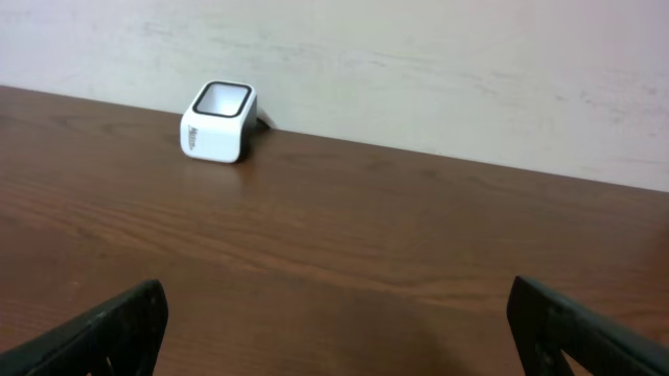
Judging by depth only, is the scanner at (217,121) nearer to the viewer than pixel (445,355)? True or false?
false

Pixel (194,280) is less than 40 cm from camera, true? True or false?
true

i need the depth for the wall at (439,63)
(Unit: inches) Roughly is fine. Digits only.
20

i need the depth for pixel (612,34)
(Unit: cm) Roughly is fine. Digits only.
47

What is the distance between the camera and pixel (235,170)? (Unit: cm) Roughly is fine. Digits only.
47

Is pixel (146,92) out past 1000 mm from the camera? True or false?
false

